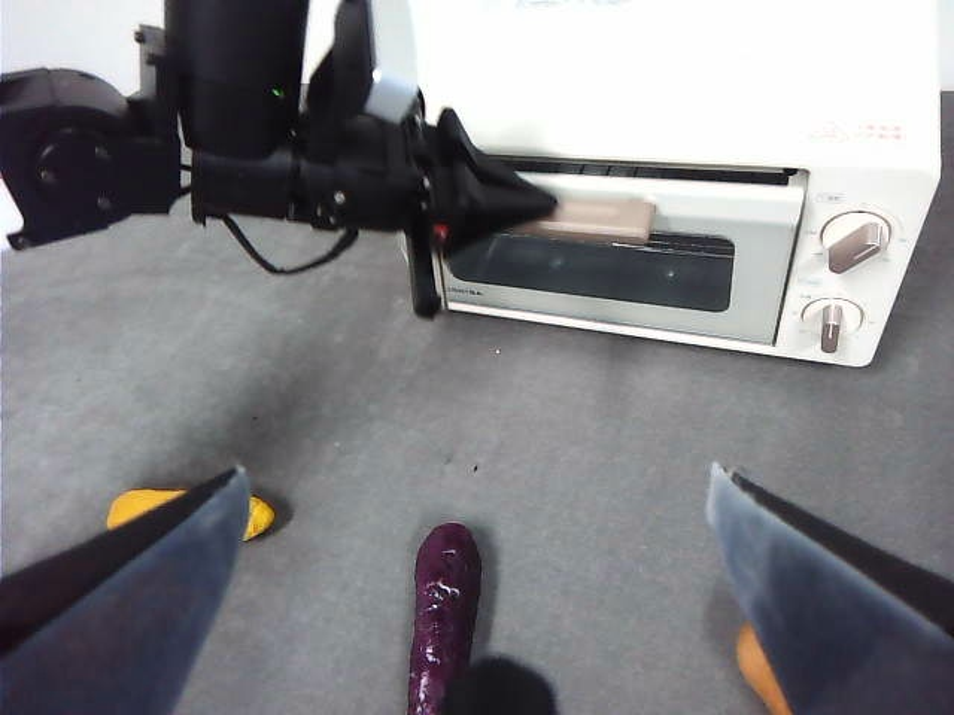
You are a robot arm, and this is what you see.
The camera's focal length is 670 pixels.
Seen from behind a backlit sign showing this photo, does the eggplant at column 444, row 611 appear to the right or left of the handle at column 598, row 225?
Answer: Right.
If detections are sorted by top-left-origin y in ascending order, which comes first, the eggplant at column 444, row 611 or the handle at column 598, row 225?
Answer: The handle.
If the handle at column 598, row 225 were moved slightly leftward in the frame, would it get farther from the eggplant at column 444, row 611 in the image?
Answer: No.
